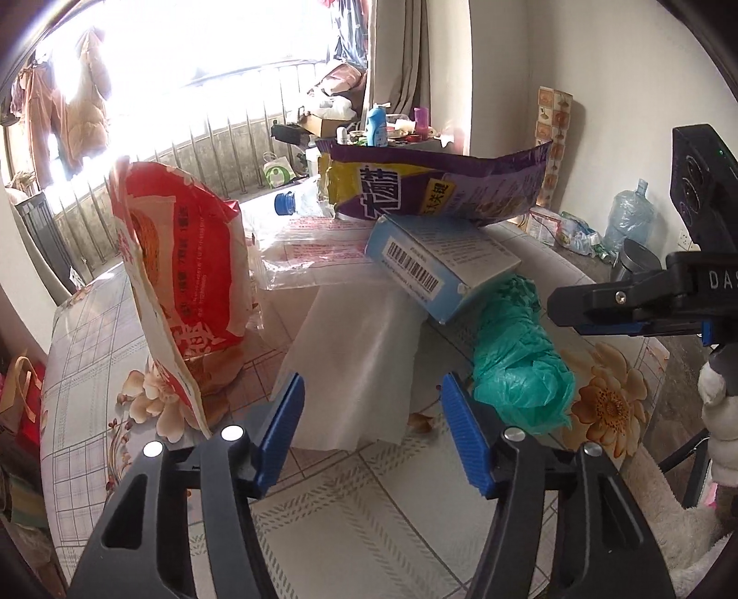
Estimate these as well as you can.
Of the surface at column 182, row 165 and the surface at column 547, row 402, the more remote from the camera is the surface at column 182, row 165.
Of the pair the surface at column 470, row 472 and the surface at column 298, row 520, the one farther out is the surface at column 298, row 520.
The scene depth at the surface at column 227, row 113 is 1.516m.
How much farther the surface at column 331, row 197 is than the surface at column 545, row 394 from the camera: 0.086m.
